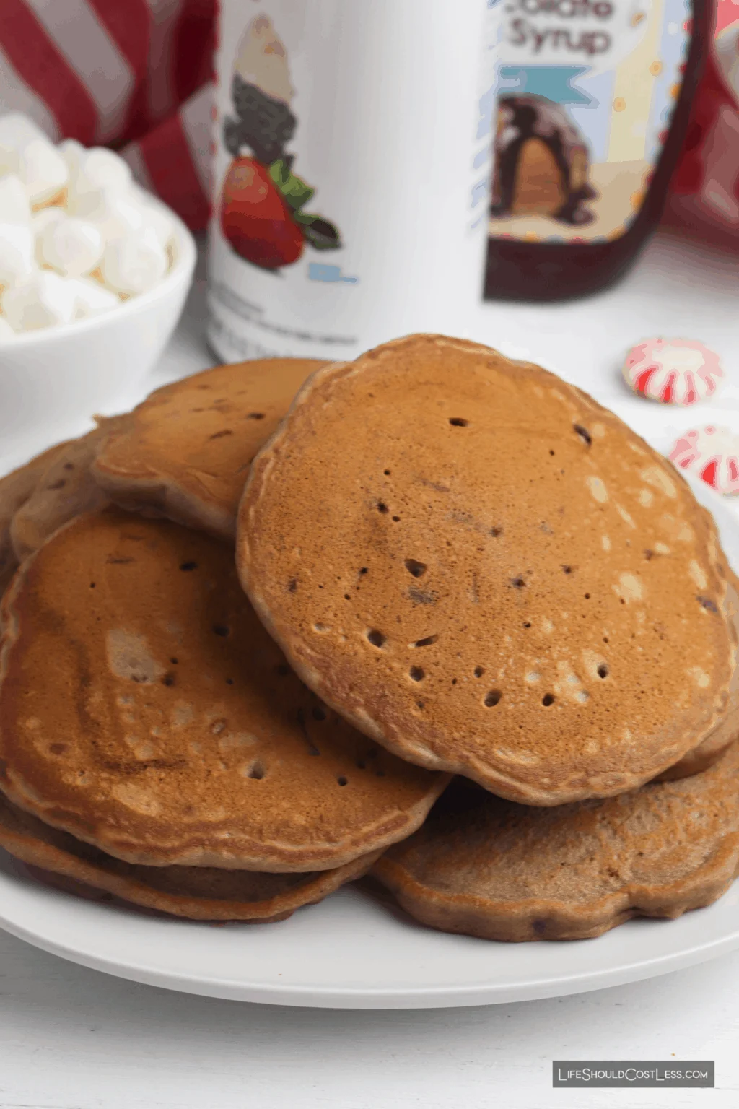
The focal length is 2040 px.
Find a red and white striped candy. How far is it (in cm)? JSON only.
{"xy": [672, 370], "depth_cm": 56.7}
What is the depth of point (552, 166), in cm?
58.4
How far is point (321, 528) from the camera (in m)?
0.384
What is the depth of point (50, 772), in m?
0.369
